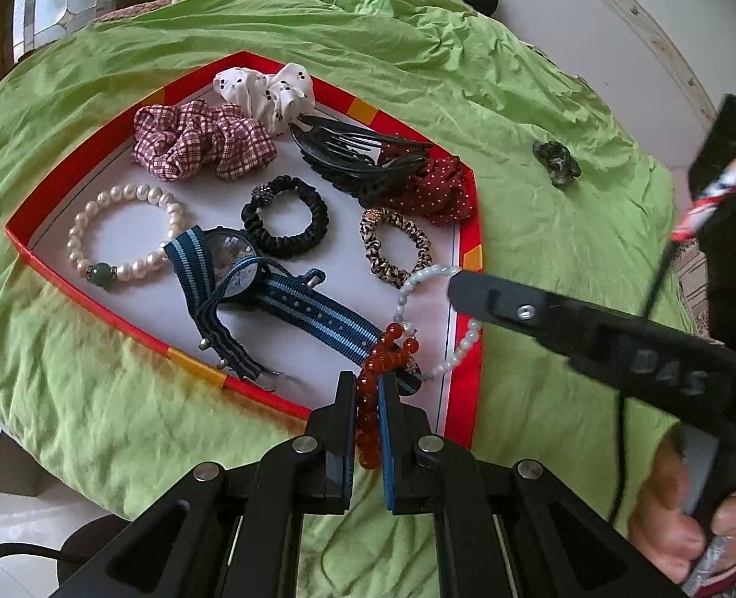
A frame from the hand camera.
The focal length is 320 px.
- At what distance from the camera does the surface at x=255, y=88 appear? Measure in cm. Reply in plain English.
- The estimated depth of the surface at x=255, y=88 from the camera is 18.2 centimeters.
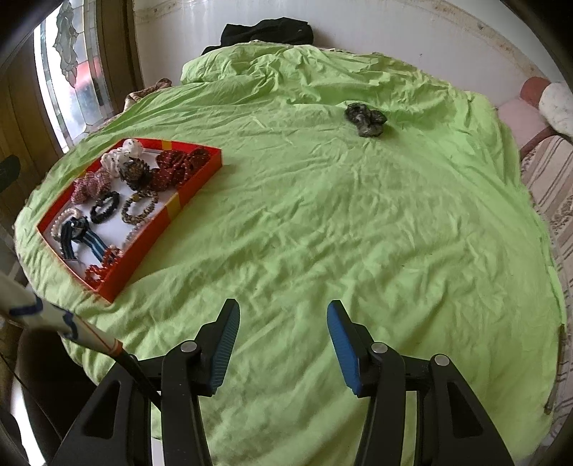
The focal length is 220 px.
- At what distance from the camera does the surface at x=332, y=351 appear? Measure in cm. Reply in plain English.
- The estimated depth of the surface at x=332, y=351 from the camera is 16.6 centimeters.
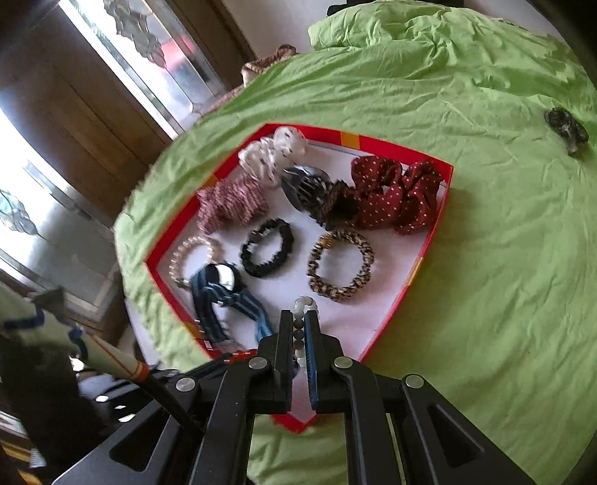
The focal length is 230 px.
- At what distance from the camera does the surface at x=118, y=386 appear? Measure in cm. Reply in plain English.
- The estimated depth of the surface at x=118, y=386 from the camera is 10.0 centimeters.
